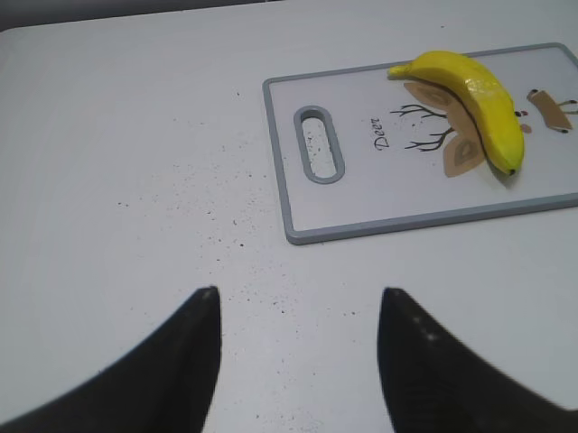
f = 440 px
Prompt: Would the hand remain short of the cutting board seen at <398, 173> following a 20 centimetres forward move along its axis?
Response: Yep

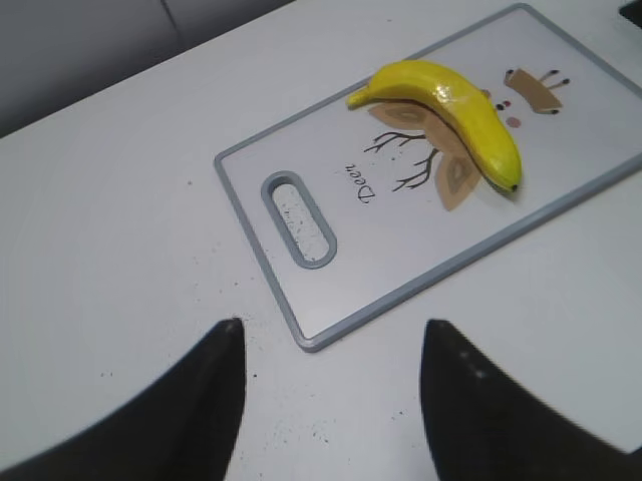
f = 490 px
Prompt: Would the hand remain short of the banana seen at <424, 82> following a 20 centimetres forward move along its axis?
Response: Yep

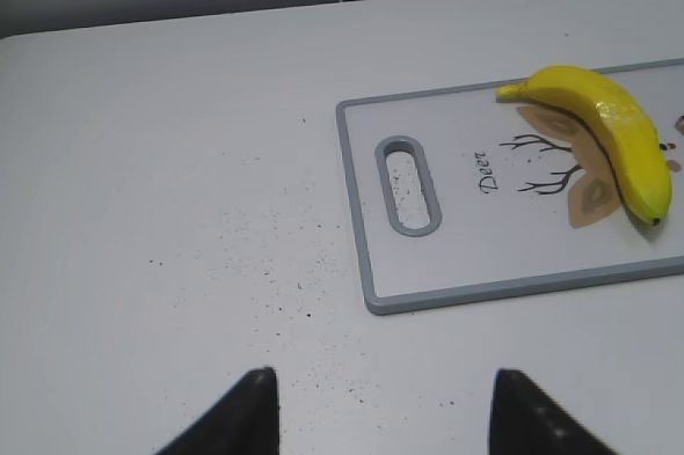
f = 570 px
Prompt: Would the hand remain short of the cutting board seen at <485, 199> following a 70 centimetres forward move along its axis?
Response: Nope

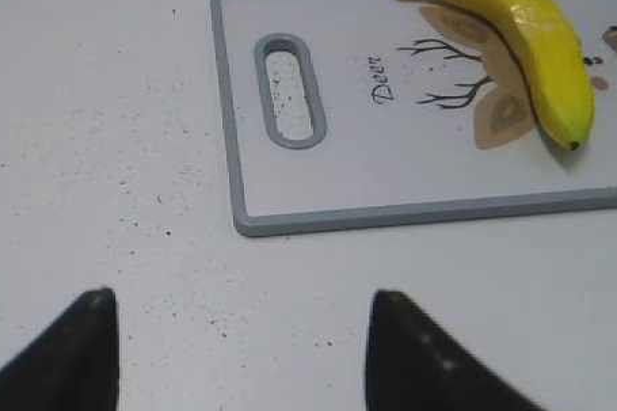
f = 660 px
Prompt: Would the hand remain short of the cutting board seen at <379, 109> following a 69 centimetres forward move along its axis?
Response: Nope

